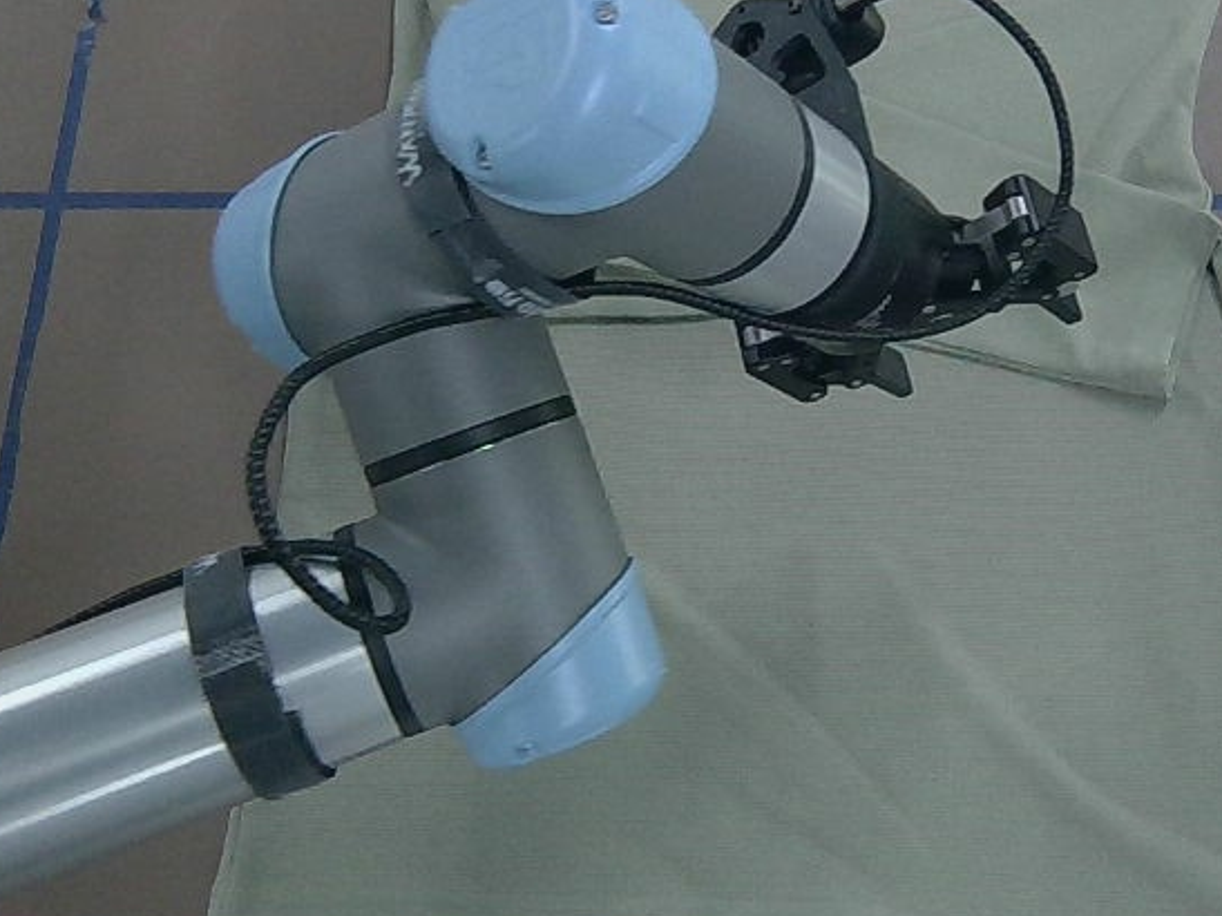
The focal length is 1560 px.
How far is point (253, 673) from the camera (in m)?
0.490
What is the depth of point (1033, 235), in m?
0.601
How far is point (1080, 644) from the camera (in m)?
0.807
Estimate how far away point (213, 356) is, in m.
0.860
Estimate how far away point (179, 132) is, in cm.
90.7
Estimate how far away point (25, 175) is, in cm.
89.8
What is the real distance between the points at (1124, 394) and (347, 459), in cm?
42.2
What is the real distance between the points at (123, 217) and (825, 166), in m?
0.539
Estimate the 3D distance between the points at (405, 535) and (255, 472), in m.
0.361
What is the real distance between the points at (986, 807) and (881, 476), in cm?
18.0
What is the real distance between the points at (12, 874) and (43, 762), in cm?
4.0
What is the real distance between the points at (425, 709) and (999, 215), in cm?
28.1
